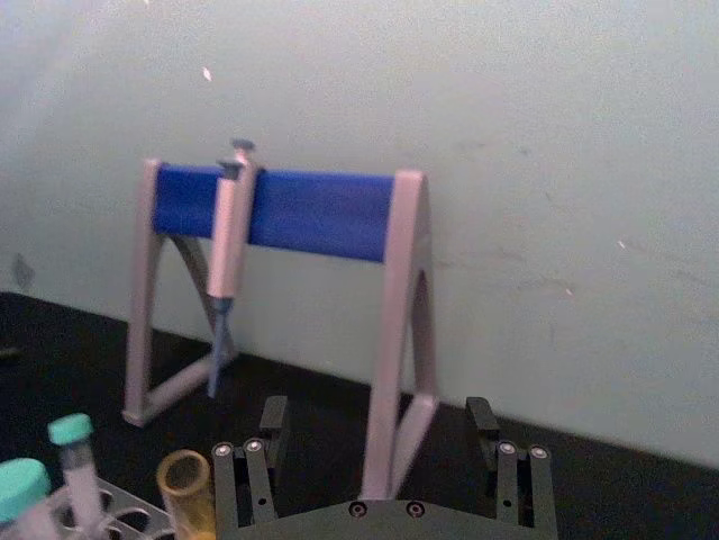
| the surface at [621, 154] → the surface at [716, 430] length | 26.9 centimetres |
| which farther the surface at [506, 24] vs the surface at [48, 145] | The surface at [48, 145] |
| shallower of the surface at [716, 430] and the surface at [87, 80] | The surface at [716, 430] |
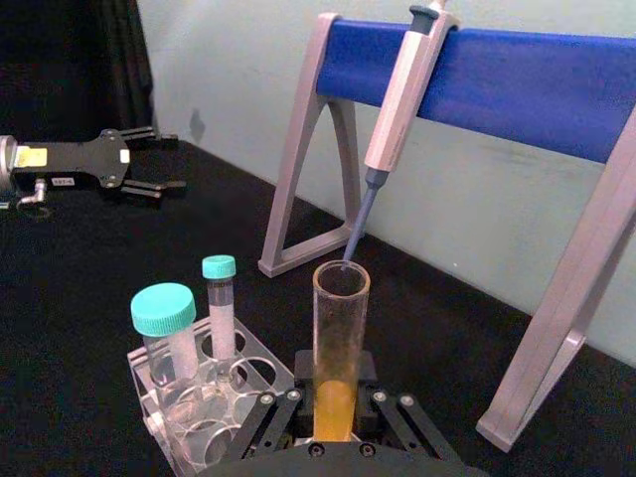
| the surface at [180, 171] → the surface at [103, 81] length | 37.0 centimetres |
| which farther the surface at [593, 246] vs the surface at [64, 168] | The surface at [64, 168] |
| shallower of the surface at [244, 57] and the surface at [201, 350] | The surface at [201, 350] |
